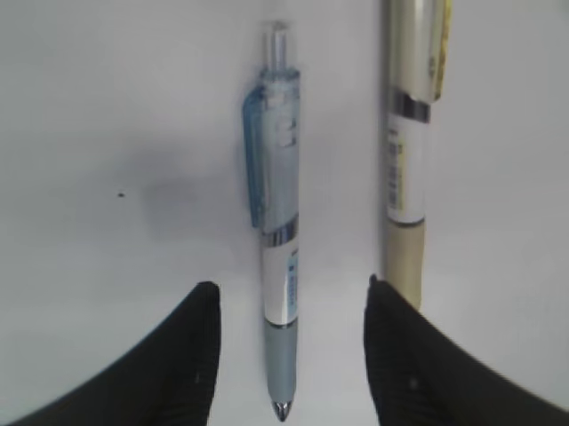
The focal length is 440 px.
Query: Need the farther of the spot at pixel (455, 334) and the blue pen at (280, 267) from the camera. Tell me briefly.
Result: The spot at pixel (455, 334) is deeper.
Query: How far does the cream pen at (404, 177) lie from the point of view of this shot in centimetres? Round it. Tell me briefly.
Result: It's about 13 cm away.
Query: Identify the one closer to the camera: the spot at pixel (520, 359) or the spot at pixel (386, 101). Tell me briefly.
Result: The spot at pixel (386, 101) sits closer.
